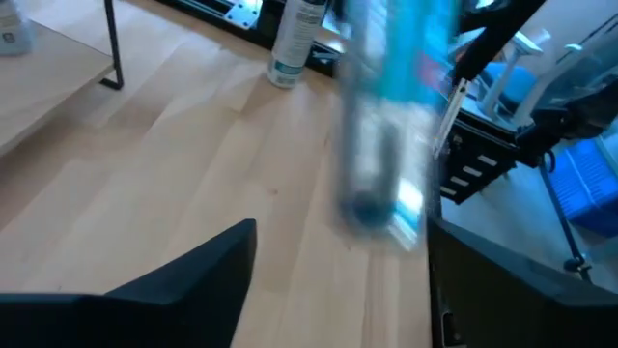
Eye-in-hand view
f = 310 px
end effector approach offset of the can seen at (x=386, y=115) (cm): 4.8
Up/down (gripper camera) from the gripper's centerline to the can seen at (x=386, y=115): up
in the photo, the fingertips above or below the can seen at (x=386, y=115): below
